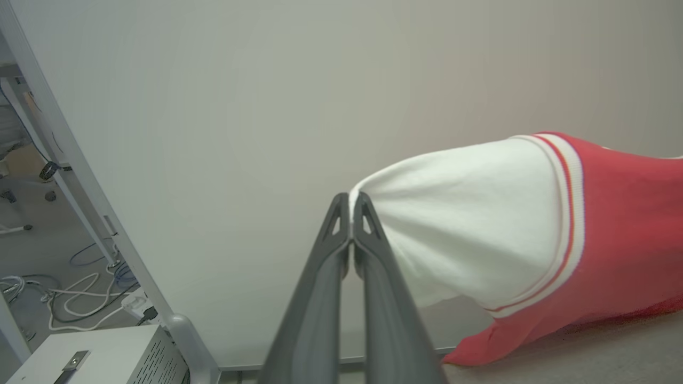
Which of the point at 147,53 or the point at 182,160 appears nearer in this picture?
the point at 147,53

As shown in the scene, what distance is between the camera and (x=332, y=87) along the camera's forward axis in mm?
282

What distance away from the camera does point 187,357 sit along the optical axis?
47.1 cm

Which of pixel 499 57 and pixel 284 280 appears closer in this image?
pixel 499 57

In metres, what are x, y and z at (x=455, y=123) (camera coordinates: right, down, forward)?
(0.132, -0.069, 0.300)

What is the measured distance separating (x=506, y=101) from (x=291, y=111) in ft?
0.794

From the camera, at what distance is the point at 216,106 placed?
291 mm

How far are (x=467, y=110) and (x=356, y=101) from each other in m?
0.127

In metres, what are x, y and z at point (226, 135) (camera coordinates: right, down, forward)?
(-0.135, -0.055, 0.305)

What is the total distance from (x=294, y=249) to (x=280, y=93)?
0.703 ft

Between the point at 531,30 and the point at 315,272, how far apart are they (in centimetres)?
33.3

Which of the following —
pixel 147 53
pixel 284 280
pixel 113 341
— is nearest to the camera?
pixel 147 53

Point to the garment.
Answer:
[469,223]

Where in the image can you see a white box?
(106, 357)

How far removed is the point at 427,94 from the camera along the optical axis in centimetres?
28.7

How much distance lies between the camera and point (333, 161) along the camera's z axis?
0.318 metres

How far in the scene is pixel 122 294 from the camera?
844 millimetres

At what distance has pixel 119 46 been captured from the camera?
26.2cm

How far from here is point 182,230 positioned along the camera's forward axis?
1.186ft
